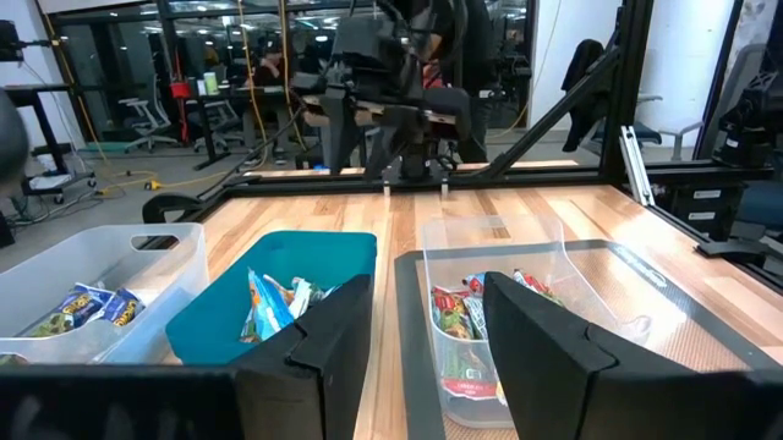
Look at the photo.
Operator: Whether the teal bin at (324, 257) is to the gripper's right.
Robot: No.
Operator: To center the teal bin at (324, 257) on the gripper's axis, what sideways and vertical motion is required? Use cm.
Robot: Move the gripper 8.8 centimeters left and 12.8 centimeters down.
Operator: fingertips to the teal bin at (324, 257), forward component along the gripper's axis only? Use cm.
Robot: Close to 30.1 centimeters.
